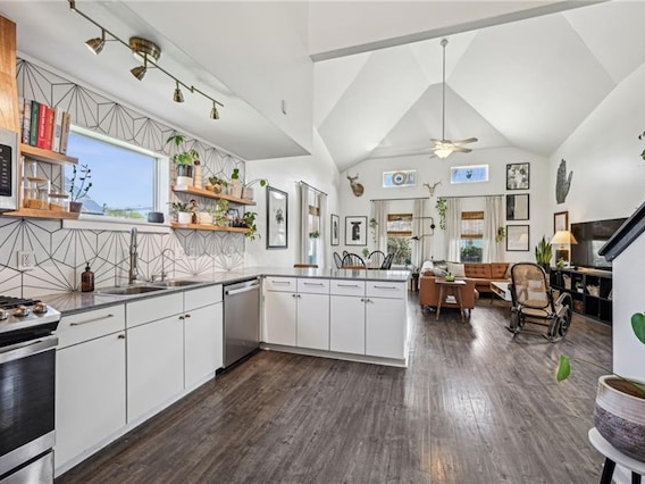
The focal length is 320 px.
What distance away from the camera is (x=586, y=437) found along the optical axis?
1984mm

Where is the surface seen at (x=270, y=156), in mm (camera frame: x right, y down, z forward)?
(-652, -1084, 4038)

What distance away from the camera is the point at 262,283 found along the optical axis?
11.7 feet

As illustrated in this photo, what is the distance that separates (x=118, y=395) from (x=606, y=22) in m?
6.36

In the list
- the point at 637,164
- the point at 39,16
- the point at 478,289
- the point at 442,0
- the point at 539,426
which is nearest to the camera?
the point at 39,16

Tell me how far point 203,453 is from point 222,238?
2412 mm

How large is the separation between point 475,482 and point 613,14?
526 cm

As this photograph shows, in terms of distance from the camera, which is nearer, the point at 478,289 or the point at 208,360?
the point at 208,360

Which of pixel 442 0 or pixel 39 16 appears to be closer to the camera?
pixel 39 16

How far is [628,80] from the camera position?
4594 millimetres

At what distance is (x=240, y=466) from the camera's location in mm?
1778

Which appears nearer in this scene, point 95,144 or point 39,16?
point 39,16

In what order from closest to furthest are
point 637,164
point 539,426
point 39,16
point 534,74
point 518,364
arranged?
point 39,16, point 539,426, point 518,364, point 637,164, point 534,74

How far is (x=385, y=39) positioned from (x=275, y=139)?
1384 mm

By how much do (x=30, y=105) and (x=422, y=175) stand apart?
8386 mm

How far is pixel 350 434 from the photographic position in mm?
2063

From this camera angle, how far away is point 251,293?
3.36m

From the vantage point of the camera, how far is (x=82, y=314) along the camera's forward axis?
174cm

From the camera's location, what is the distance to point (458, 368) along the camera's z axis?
312cm

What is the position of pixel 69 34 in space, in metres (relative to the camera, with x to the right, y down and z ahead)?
(-1.35, -1.11, 1.74)

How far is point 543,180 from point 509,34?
454 cm

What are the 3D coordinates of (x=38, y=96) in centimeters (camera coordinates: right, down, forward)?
(-178, -91, 203)

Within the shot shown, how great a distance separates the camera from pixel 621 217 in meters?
4.62
